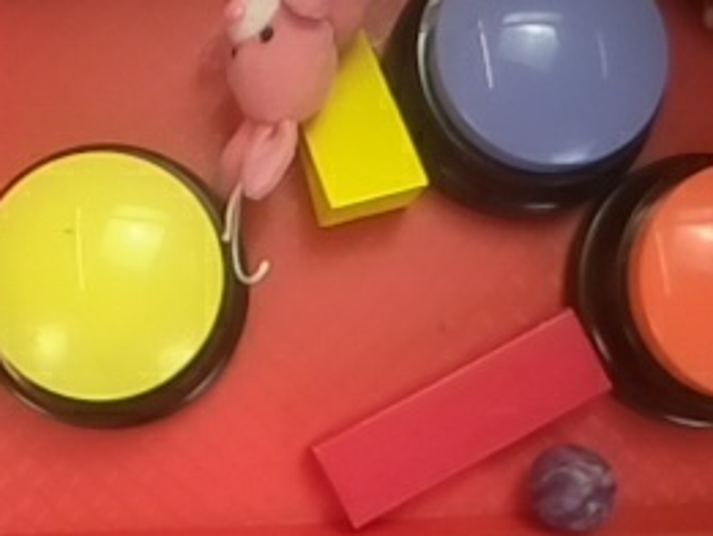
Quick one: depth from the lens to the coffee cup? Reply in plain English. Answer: I'd need a view that shows the coffee cup, and this one doesn't.
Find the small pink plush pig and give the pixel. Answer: [277, 36]
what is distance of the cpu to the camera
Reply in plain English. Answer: This photo doesn't show any cpu.
